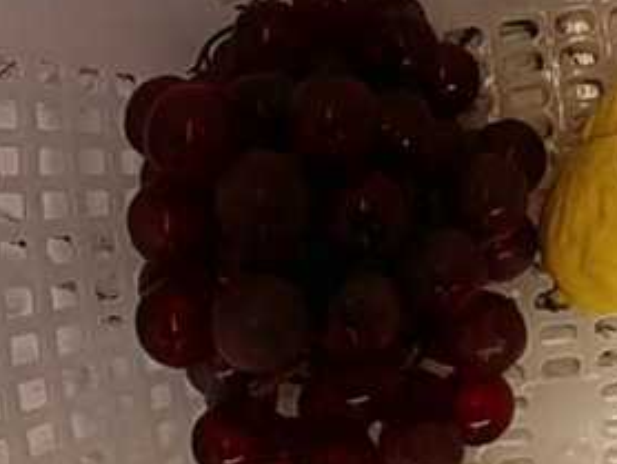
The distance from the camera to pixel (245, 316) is 5.9 inches.
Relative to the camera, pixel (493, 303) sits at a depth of 6.6 inches.
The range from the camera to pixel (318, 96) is 5.9 inches.
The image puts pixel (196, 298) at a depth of 6.6 inches.
